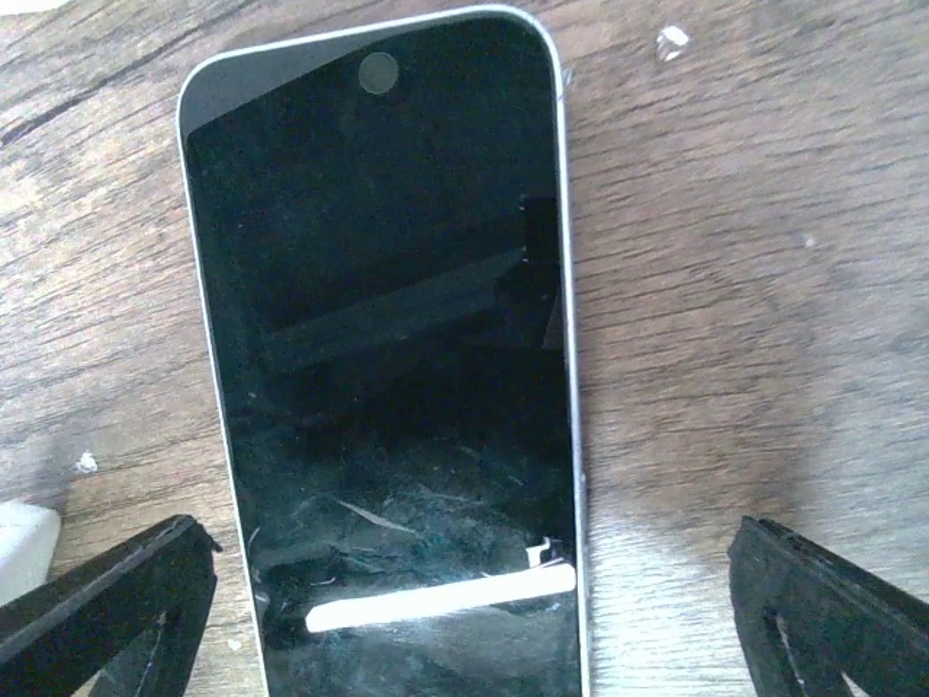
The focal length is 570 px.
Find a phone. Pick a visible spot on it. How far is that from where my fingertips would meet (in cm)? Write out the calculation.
Where the fingertips would meet: pixel (471, 552), depth: about 9.5 cm
Phone: pixel (375, 170), depth: about 9.8 cm
Ahead = object depth - fingertip depth = 9.8 - 9.5 = 0.3 cm
Right of the fingertips: about -1.7 cm
Down from the fingertips: about -6.5 cm
Total distance = sqrt(ahead^2 + right^2 + down^2) = sqrt(0.3^2 + (-1.7)^2 + (-6.5)^2) = 6.7 cm
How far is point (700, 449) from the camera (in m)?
0.102
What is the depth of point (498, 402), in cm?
10.3
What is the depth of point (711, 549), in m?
0.106
